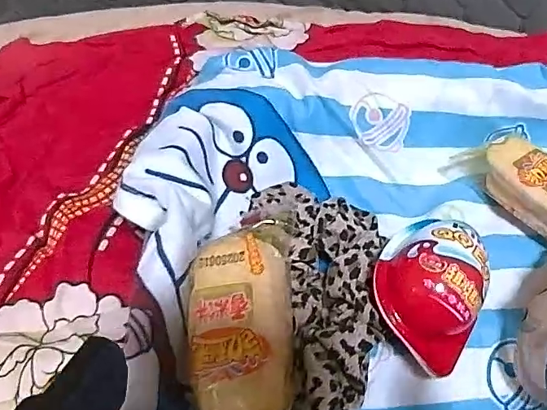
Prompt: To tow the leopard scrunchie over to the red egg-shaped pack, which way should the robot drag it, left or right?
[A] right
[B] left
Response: [A]

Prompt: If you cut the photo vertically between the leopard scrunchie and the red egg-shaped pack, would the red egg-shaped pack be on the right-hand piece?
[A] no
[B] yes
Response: [B]

